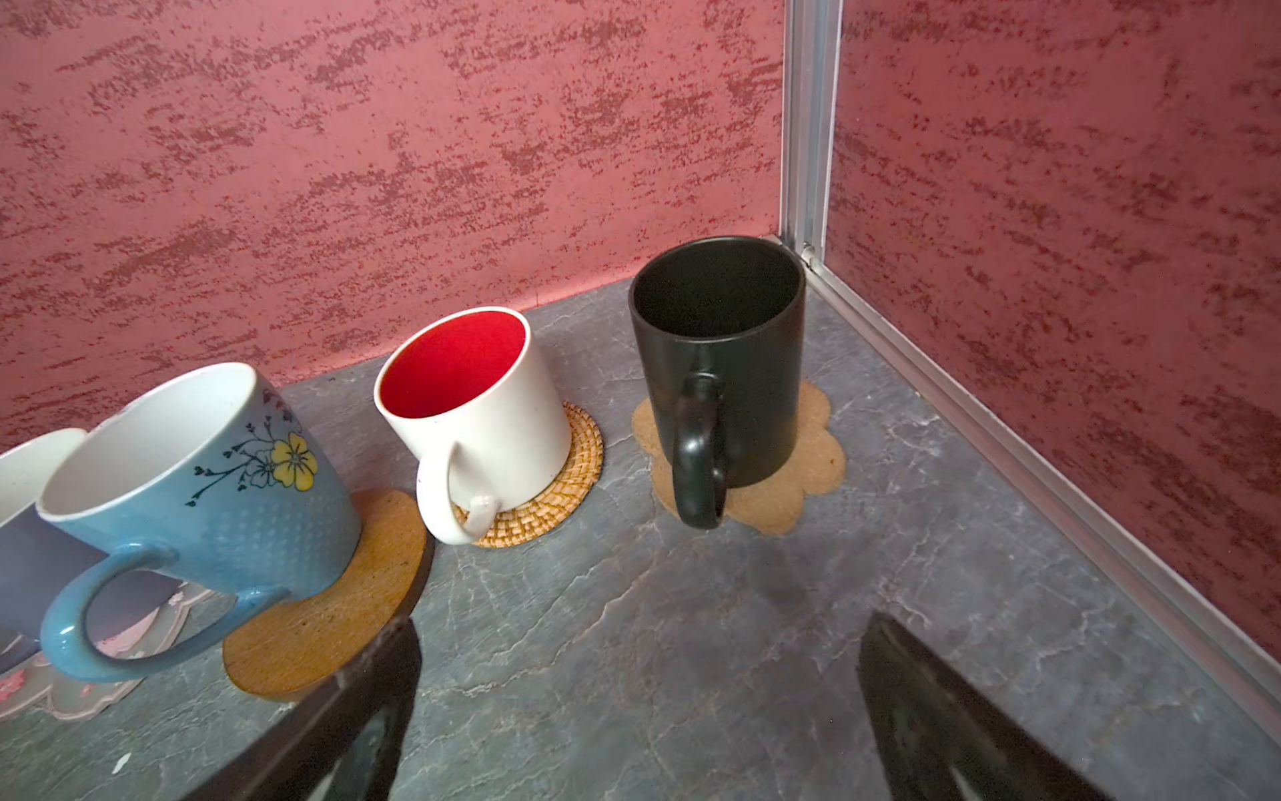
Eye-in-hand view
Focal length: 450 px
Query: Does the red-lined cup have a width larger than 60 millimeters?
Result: yes
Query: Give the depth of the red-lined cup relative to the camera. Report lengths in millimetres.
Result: 277
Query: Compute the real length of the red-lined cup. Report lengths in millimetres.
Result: 111
